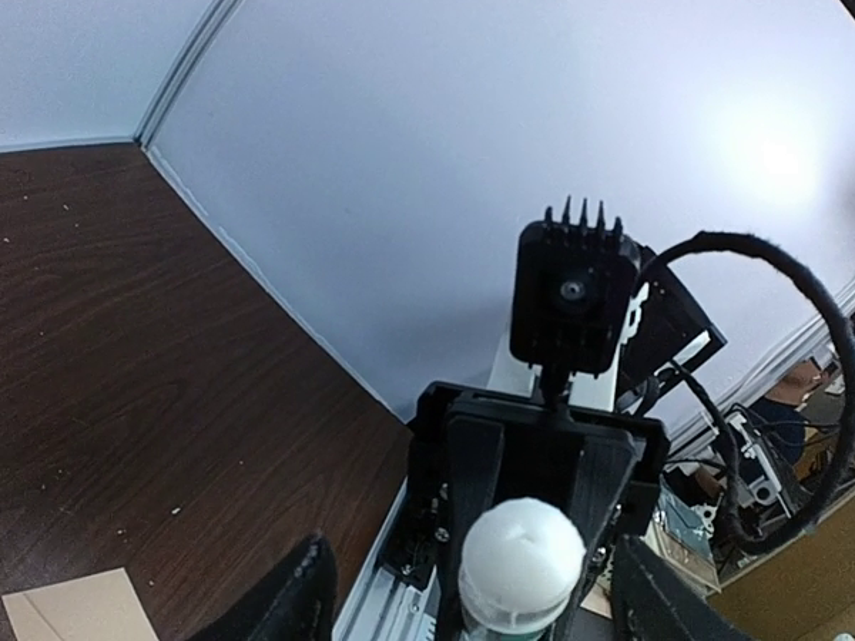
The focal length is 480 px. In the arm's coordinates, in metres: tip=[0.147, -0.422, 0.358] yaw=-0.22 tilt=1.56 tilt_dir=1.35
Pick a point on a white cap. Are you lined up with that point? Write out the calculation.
White cap: at (523, 551)
Spot straight below the gripper: (473, 562)
Gap right in the picture ≈ -0.002 m
Gap up in the picture ≈ -0.008 m, ignoring height (the point only appears above the landing spot because of the viewpoint)
Picture right, in the arm's axes = (cos(yaw), sin(yaw)) = (cos(-0.22), sin(-0.22)) = (0.976, -0.218)
Picture up, in the arm's axes = (-sin(yaw), cos(yaw)) = (0.218, 0.976)
Move = gap right * picture right + gap up * picture up = -0.002 * (0.976, -0.218) + (-0.008) * (0.218, 0.976) = (-0.004, -0.007) m
Target = tip + move = (0.147, -0.422) + (-0.004, -0.007) = (0.143, -0.429) m
Length of the move = sqrt((-0.004)^2 + (-0.007)^2) = 0.008 m
Lined up (within 0.02 m)? 0.008 < 0.02, so yes
